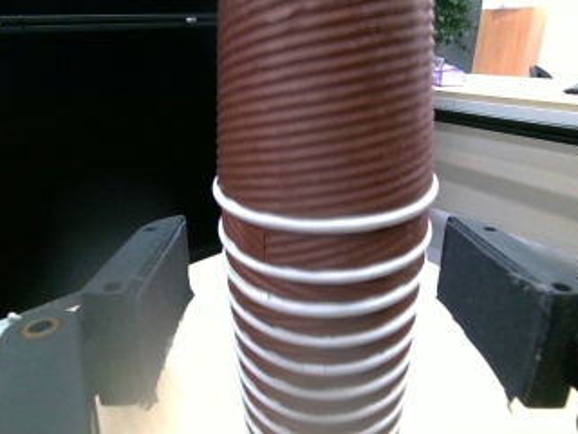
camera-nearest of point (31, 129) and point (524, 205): point (31, 129)
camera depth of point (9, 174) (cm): 104.0
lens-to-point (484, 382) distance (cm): 40.2
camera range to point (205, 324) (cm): 49.0
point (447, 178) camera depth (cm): 165.3
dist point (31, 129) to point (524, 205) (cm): 161.0
